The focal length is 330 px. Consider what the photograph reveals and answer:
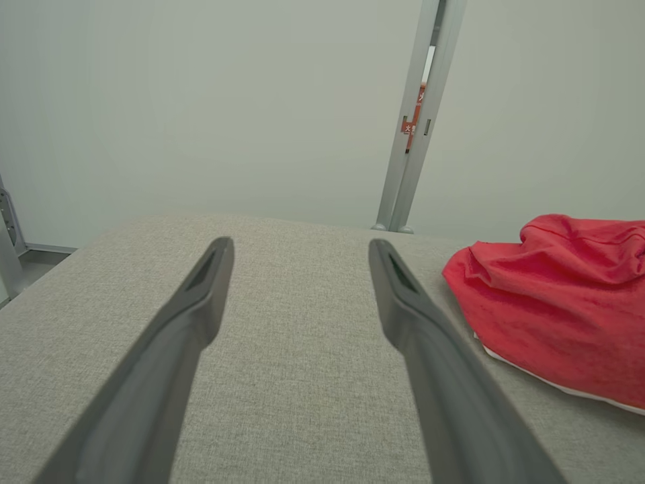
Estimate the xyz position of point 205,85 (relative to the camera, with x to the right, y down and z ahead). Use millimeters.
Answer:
(-246, -332, 661)

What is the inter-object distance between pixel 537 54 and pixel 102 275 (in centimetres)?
84.1

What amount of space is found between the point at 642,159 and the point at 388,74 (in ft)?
1.978

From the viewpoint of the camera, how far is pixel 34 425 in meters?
0.191

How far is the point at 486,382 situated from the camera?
0.216 feet

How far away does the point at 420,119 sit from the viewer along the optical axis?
71.5cm

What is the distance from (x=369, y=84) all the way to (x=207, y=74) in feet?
1.108

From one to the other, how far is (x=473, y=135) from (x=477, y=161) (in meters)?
0.061

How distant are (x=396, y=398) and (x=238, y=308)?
0.500ft

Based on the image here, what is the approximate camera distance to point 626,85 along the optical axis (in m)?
0.687

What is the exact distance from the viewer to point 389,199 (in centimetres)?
79.8

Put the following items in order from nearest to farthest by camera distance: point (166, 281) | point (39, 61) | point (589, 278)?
point (589, 278) < point (166, 281) < point (39, 61)

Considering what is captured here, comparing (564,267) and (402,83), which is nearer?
(564,267)

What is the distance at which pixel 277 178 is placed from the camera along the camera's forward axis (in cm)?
76.2

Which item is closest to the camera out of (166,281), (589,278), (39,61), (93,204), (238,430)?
(238,430)

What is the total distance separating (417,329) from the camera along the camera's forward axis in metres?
0.078

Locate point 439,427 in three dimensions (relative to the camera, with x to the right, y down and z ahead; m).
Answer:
(0.022, 0.035, 0.065)

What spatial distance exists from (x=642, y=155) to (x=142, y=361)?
3.403 ft

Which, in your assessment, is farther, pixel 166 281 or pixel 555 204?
pixel 555 204

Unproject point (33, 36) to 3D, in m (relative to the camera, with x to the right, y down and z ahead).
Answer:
(-0.604, -0.431, 0.593)

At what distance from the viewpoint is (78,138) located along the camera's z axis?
0.697 m

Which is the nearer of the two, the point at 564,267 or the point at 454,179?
the point at 564,267

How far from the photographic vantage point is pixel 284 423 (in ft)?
0.723
